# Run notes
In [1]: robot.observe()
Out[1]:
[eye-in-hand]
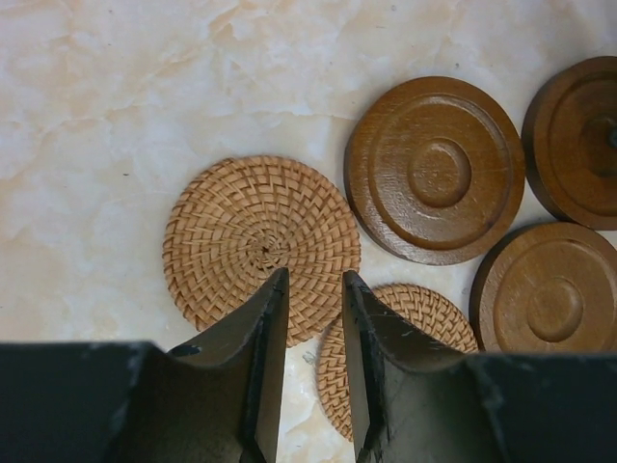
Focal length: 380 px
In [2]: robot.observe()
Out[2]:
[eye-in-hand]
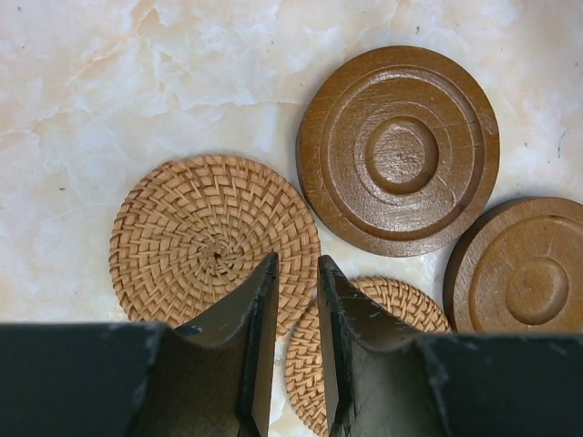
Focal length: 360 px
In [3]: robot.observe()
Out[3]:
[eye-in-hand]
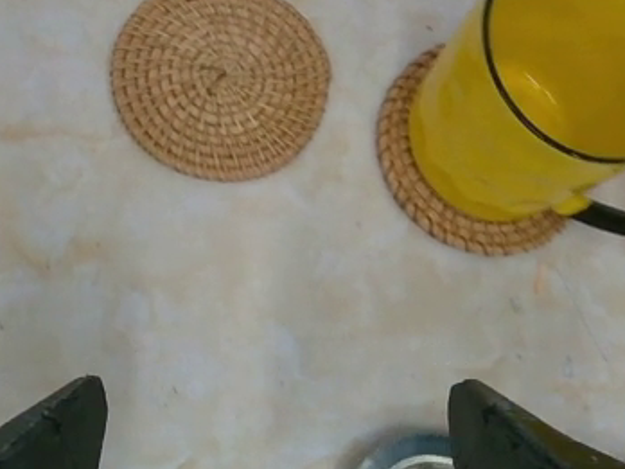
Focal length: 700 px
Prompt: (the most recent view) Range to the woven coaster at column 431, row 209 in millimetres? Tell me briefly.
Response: Approximately 329mm.

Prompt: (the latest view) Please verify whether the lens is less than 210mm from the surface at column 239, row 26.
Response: No.

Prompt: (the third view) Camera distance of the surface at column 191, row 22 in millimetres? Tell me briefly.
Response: 328mm, roughly.

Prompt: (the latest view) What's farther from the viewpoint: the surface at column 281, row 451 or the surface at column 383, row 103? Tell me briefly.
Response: the surface at column 383, row 103

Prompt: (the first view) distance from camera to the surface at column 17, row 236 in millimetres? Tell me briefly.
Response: About 191mm.

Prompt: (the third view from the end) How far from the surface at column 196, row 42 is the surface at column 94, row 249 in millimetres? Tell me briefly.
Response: That's roughly 124mm.

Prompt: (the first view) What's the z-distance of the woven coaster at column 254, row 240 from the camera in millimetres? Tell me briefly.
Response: I'd estimate 206mm.

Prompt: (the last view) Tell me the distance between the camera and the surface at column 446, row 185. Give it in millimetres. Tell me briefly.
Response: Close to 314mm.

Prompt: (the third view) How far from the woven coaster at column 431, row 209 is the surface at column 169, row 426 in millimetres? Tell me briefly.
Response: approx 153mm

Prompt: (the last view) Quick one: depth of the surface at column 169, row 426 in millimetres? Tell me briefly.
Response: 280mm or so.

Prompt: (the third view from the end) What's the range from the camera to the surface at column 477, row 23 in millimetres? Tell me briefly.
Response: I'd say 231mm.

